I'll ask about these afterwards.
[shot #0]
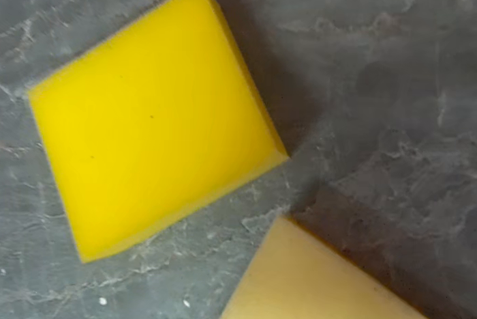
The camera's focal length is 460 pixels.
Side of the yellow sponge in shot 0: left.
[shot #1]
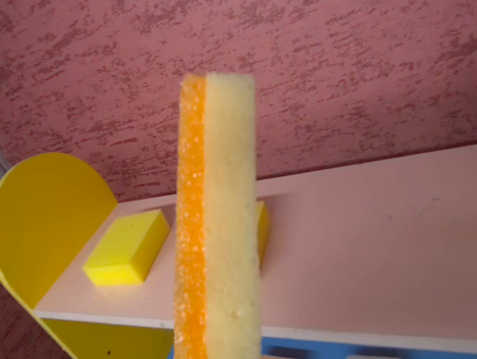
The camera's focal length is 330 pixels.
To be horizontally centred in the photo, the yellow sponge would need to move right.
